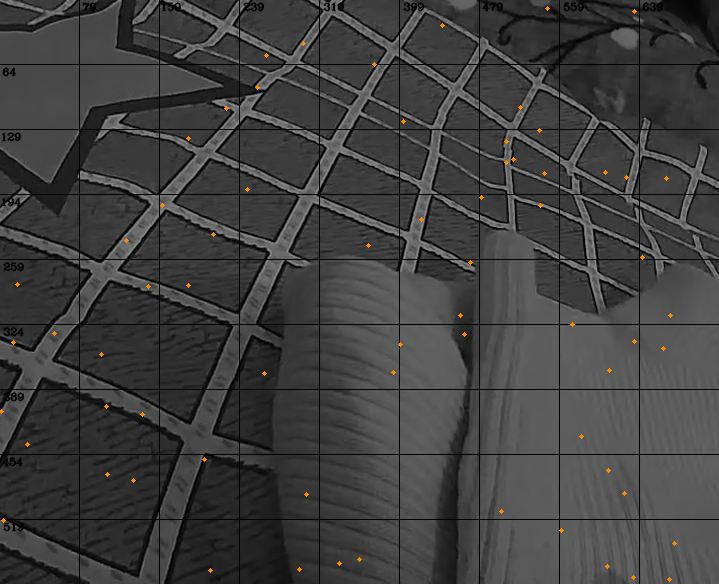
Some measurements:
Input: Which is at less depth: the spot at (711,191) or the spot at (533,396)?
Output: The spot at (533,396)
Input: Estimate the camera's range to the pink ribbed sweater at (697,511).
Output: 131 millimeters
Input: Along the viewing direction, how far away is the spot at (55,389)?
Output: 125 millimeters
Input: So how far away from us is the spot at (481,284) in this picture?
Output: 159 millimeters
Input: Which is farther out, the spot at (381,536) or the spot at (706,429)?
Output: The spot at (706,429)
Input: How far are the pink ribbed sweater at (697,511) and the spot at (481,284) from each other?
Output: 81 millimeters
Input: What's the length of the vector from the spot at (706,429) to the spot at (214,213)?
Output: 171 millimeters
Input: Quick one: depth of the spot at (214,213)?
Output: 197 millimeters
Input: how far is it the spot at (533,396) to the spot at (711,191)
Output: 307 millimeters
